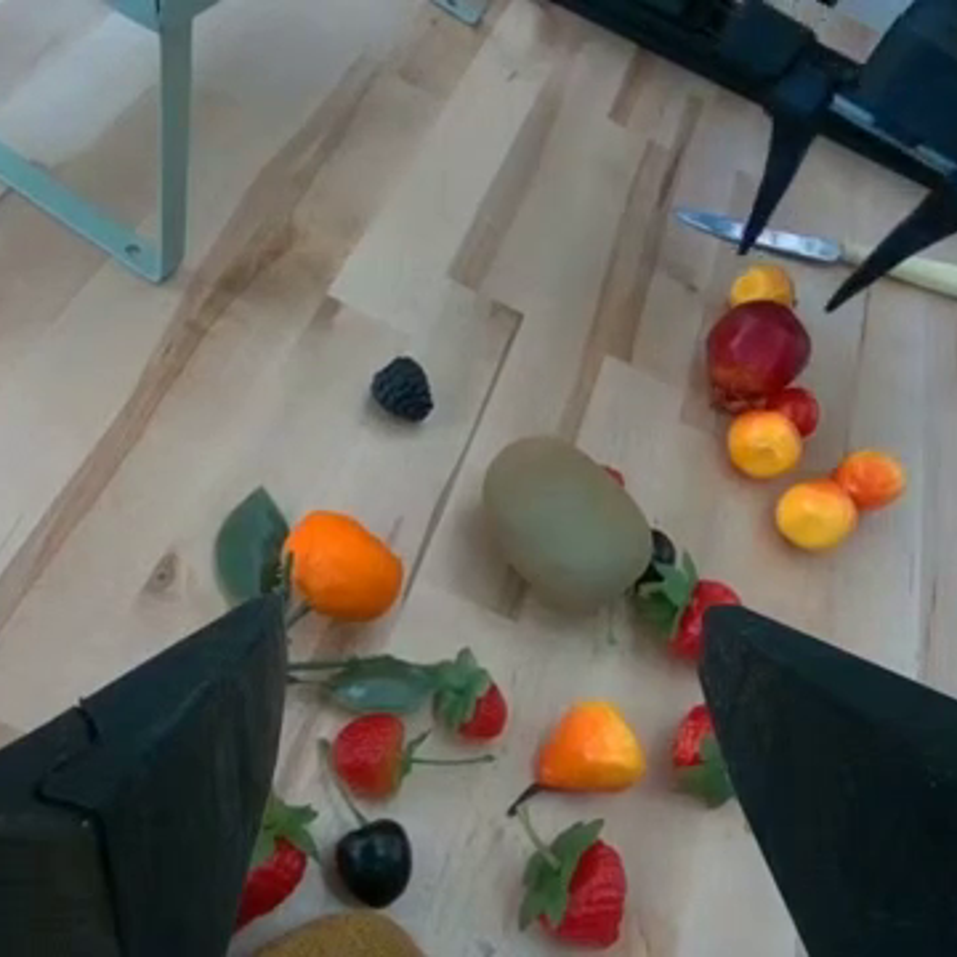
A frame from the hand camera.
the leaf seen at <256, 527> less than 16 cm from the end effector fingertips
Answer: no
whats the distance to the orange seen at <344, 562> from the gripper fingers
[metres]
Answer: 0.181 m
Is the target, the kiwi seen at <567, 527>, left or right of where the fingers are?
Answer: right
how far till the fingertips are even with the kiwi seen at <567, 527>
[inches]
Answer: 7.7 in
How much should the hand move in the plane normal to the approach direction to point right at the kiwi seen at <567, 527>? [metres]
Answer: right: 0.044 m, down: 0.067 m
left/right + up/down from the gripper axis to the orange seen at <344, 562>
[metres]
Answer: left: 0.036 m, down: 0.066 m
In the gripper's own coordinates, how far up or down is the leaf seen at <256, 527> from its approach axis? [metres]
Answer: down: 0.068 m
